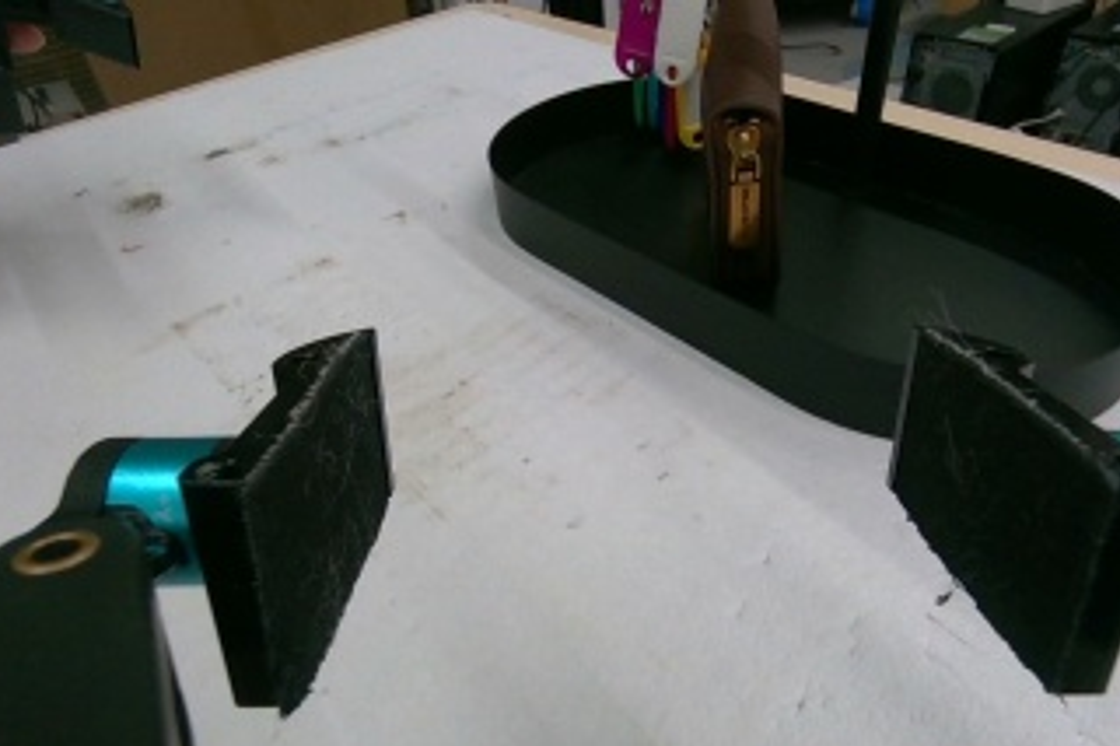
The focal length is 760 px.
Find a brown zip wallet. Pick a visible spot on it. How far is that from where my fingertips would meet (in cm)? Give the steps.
Where the fingertips would meet: pixel (640, 463), depth ≈ 11.2 cm
Brown zip wallet: pixel (743, 68), depth ≈ 27.2 cm
Ahead = object depth - fingertip depth = 27.2 - 11.2 = 16.0 cm
Right of the fingertips ≈ 5.0 cm
Down from the fingertips ≈ -13.3 cm
Straight-line distance = sqrt(ahead^2 + right^2 + down^2) = sqrt(16.0^2 + 5.0^2 + (-13.3)^2) = 21.4 cm
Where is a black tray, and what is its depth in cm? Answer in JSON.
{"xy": [943, 236], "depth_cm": 32.5}
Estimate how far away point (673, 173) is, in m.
0.392
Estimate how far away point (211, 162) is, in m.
0.454
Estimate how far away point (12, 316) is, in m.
0.342
